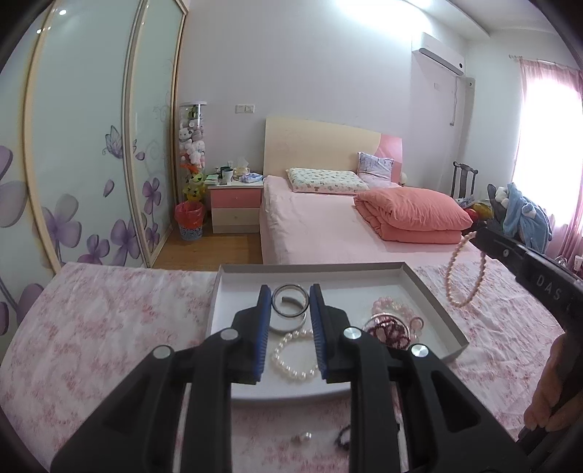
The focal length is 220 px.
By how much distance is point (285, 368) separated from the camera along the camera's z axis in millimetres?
215

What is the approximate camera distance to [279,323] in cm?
28.1

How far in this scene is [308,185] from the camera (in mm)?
1718

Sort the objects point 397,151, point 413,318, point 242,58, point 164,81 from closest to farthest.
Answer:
point 413,318 < point 164,81 < point 242,58 < point 397,151

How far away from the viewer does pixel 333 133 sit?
197.5 centimetres

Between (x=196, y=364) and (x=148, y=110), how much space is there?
1.794 meters

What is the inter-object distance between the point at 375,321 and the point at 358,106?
7.446 ft

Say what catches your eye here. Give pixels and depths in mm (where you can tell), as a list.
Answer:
- dark-rimmed bangle (290,306)
- dark red bead strand (390,333)
- white pearl bracelet (295,358)
- shallow grey-white tray (349,292): 346 mm
- pale pink bead bracelet (397,309)

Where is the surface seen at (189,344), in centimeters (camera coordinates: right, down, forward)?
(-12.3, 13.2, 23.2)

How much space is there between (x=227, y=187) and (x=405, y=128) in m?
2.040

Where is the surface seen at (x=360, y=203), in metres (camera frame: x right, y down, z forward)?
(0.494, -0.241, 1.524)

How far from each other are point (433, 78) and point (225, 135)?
257.2cm

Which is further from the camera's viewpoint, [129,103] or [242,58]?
[242,58]

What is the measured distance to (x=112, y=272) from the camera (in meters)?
0.318

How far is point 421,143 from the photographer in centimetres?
220.8

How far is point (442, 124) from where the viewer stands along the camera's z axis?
2.115 meters

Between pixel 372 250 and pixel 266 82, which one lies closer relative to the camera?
pixel 372 250

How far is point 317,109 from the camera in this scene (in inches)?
74.89
